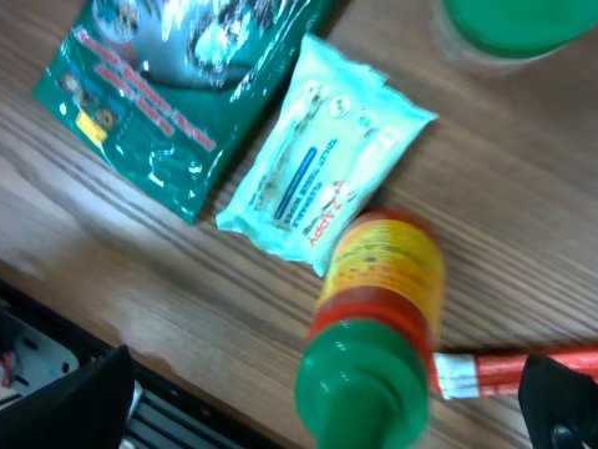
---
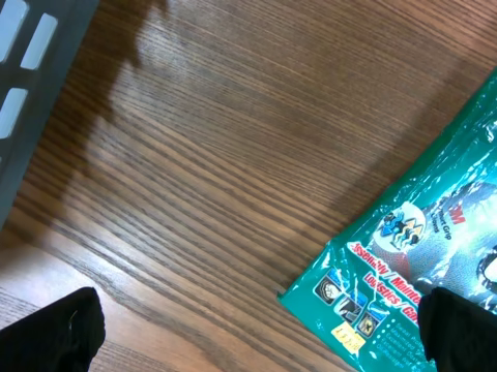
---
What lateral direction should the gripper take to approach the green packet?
right

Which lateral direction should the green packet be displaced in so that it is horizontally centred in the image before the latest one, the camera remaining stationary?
right

